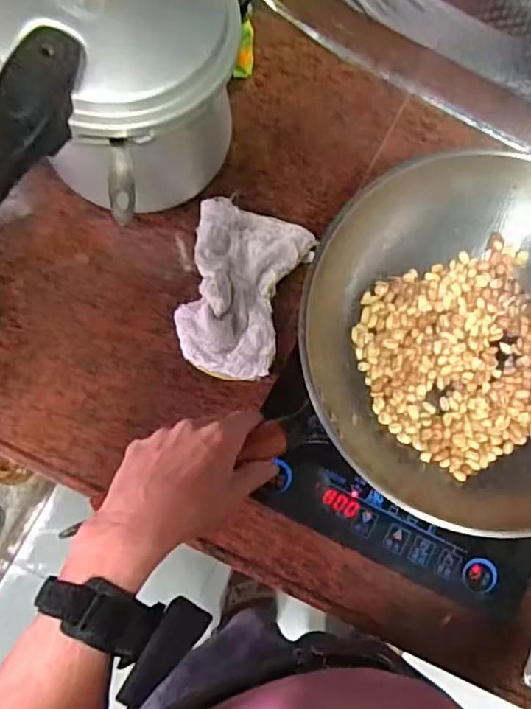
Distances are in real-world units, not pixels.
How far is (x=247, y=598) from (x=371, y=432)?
89.3 cm

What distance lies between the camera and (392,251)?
596 mm

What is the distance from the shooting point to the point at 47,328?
68.1 centimetres

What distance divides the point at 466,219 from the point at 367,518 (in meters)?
0.32

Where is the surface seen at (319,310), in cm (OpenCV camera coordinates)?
(5.3, -3.4, 53.3)

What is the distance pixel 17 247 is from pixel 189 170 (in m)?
0.20

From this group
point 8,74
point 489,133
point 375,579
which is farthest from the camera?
point 489,133

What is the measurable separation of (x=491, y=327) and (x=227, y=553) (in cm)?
35.9

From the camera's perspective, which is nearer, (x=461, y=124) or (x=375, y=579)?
(x=375, y=579)

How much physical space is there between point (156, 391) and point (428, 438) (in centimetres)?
29.1

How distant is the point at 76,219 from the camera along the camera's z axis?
714 mm

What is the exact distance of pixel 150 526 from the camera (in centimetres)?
37.0

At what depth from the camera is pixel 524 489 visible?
1.767 feet

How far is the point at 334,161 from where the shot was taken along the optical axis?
727mm

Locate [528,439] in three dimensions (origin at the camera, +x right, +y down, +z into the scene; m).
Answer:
(0.270, 0.088, 0.561)

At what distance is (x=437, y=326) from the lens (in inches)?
23.71

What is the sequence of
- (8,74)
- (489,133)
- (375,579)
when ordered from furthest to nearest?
(489,133)
(375,579)
(8,74)

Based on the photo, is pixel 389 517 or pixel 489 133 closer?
pixel 389 517

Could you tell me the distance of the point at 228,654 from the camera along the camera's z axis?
527mm

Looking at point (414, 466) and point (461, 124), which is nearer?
point (414, 466)

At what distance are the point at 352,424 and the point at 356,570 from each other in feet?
0.54

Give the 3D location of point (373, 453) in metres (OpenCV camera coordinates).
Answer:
(0.106, 0.098, 0.549)

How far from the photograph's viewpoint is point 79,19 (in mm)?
546
